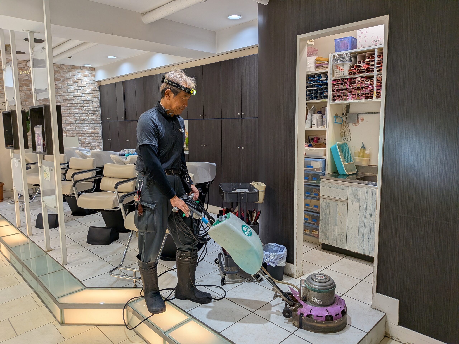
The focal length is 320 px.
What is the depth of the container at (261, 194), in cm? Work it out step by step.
Edge pixels: (258, 181), (258, 203)
Actual size ≈ 18.5 cm
Size in pixels = 203 - 181 = 22 px
Distance = focal length · actual size / size in pixels = 320 · 18.5 / 22 = 269.1 cm
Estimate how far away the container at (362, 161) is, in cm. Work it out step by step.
Edge pixels: (354, 161), (369, 161)
Actual size ≈ 16.3 cm
Size in pixels = 369 - 354 = 15 px
Distance = focal length · actual size / size in pixels = 320 · 16.3 / 15 = 347.7 cm
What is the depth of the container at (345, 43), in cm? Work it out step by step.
Edge pixels: (334, 45), (356, 41)
Actual size ≈ 22.8 cm
Size in pixels = √((356 - 334)² + (45 - 41)²) = 22 px
Distance = focal length · actual size / size in pixels = 320 · 22.8 / 22 = 331.6 cm
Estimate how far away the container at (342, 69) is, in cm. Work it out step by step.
Edge pixels: (332, 65), (349, 65)
Actual size ≈ 17.5 cm
Size in pixels = 349 - 332 = 17 px
Distance = focal length · actual size / size in pixels = 320 · 17.5 / 17 = 329.4 cm
